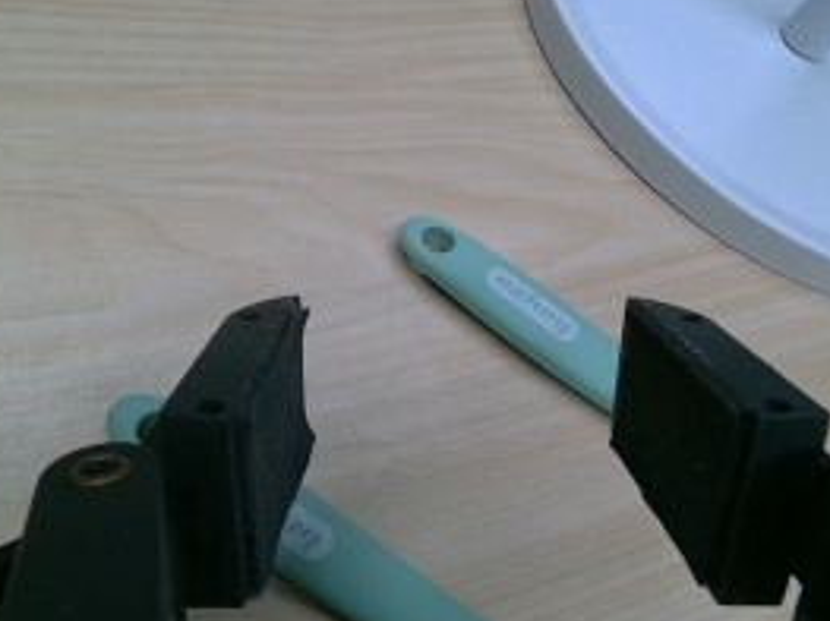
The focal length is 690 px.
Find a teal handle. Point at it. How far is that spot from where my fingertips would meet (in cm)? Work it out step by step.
Where the fingertips would meet: at (480, 365), depth ≈ 11.2 cm
Teal handle: at (509, 301), depth ≈ 15.5 cm
Ahead = object depth - fingertip depth = 15.5 - 11.2 = 4.3 cm
Right of the fingertips ≈ 1.0 cm
Down from the fingertips ≈ -1.4 cm
Straight-line distance = √(ahead² + right² + down²) = √(4.3² + 1.0² + (-1.4)²) = 4.6 cm
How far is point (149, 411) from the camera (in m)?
0.124
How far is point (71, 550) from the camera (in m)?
0.060
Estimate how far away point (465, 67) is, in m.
0.200
